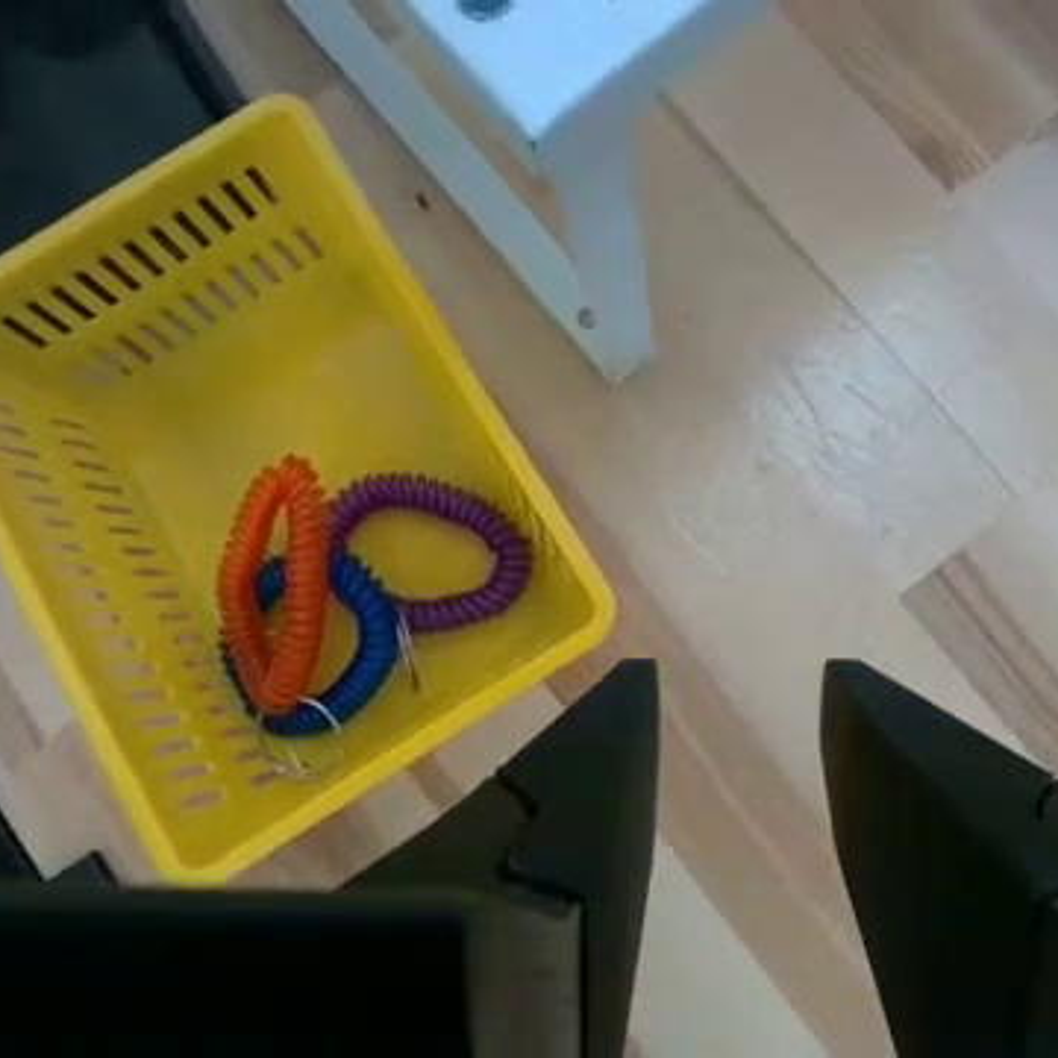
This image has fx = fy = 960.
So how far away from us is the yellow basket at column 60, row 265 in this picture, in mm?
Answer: ~232 mm.
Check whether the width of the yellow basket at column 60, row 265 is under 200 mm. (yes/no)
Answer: Yes.
